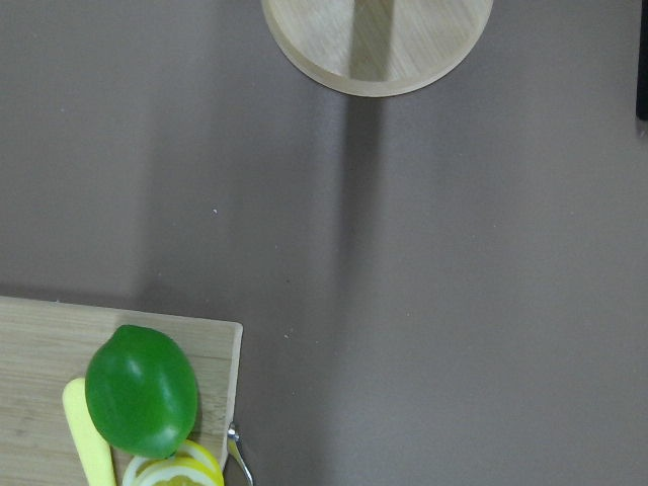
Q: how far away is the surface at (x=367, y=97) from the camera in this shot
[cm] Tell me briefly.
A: Looks like 30.6 centimetres.
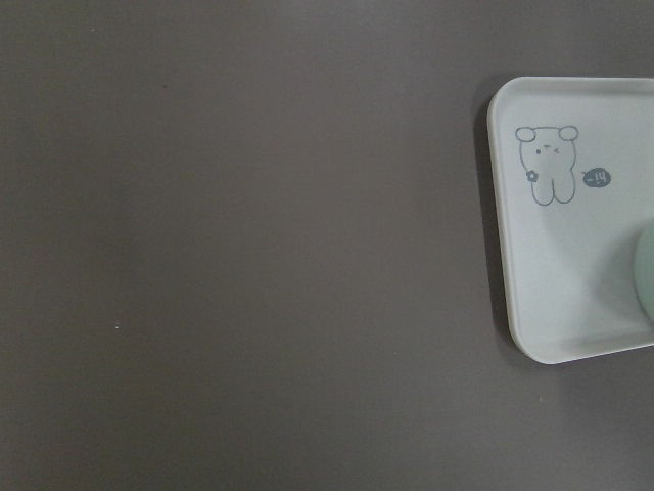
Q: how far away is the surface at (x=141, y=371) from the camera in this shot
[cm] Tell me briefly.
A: Looks like 29.8 centimetres.
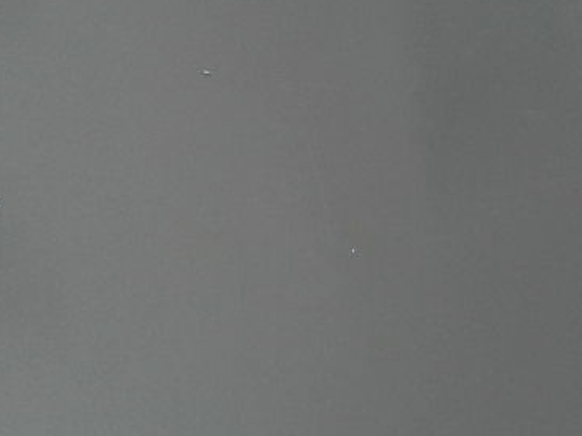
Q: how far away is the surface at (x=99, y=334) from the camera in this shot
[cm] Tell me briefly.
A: Looks like 30.4 centimetres.
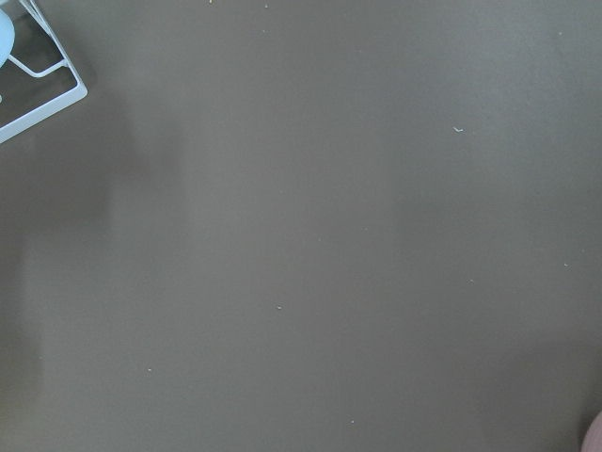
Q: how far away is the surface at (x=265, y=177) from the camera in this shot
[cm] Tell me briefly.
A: Looks like 34.5 centimetres.
